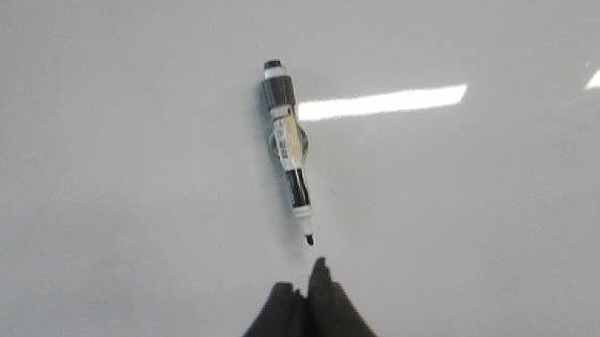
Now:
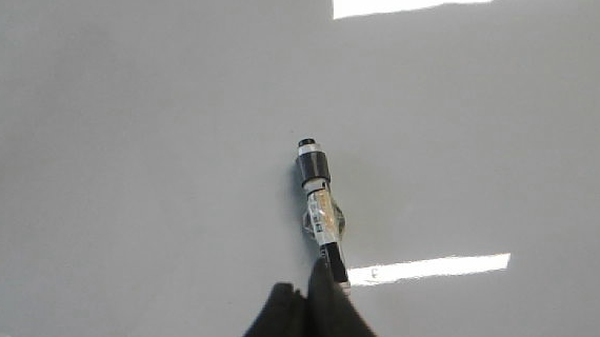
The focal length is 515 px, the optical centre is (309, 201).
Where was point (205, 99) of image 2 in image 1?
[165, 7]
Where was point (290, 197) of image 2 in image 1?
[255, 115]
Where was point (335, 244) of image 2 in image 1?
[299, 170]
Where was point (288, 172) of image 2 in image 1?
[254, 89]
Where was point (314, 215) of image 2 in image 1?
[279, 141]
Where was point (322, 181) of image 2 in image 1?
[288, 107]
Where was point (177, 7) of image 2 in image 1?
out of view
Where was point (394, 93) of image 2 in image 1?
[362, 6]
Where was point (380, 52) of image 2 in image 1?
out of view
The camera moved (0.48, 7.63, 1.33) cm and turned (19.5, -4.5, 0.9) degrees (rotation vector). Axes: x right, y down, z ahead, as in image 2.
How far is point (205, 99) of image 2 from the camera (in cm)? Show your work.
Same point in image 1: (165, 7)
Lens distortion: small
With the camera's turn undone = (165, 7) rotated by (-19.5, 4.5, -0.9) degrees = (214, 194)
Shift in y = 194 - 99 = 95 px
Pixels from centre = 194 - 201 = -7 px
Depth = (focal length * move down - pixels from centre * move ahead) / shift = (515 * 7.63 - (-7) * 1.33) / 95 = (3929.45 - (-9.31)) / 95 = 3938.76 / 95 = 41.5 cm
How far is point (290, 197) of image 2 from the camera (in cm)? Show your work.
Same point in image 1: (255, 115)
Lens distortion: small
With the camera's turn undone = (255, 115) rotated by (-19.5, 4.5, -0.9) degrees = (296, 293)
Shift in y = 293 - 197 = 96 px
Pixels from centre = 293 - 201 = 92 px
Depth = (focal length * move down - pixels from centre * move ahead) / shift = (515 * 7.63 - 92 * 1.33) / 96 = (3929.45 - 122.36) / 96 = 3807.09 / 96 = 39.7 cm
